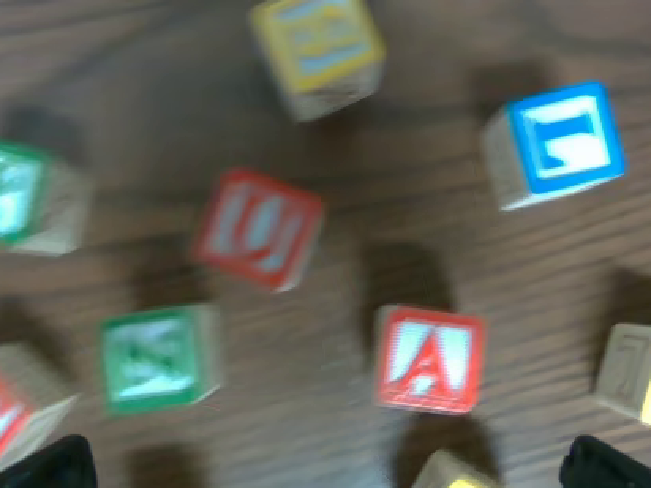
With x counting up from the image's left edge, would assigning the green-framed cube at [160, 341]'s x to the pineapple-picture block at [13, 196] by mistake give an x that is too small or too large?

too large

Which way should the green-framed cube at [160, 341] be pushed to move it toward the middle of the photo, left or right?

right

Quick one, camera's view: which side of the pineapple-picture block at [13, 196] is farther from the gripper, left or right?

left

